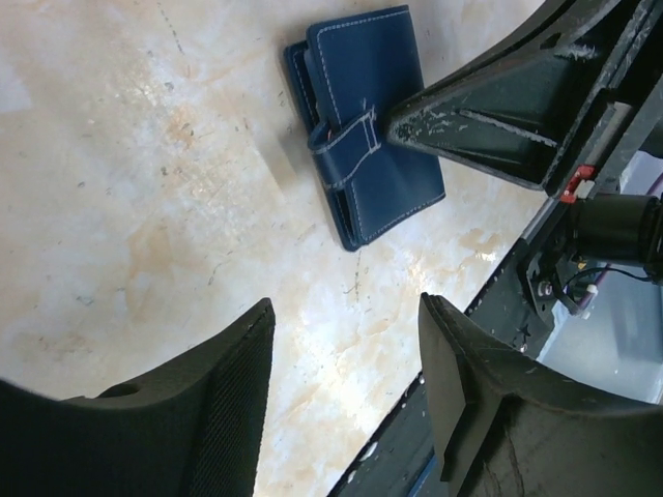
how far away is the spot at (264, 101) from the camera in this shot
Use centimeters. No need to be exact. roughly 19 cm
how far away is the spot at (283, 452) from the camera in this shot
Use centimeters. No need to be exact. roughly 23 cm
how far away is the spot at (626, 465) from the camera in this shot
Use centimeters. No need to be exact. roughly 4 cm
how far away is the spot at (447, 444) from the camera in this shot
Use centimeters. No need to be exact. roughly 11 cm
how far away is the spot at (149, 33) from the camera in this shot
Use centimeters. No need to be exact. roughly 16 cm
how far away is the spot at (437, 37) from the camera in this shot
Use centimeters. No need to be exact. roughly 26 cm
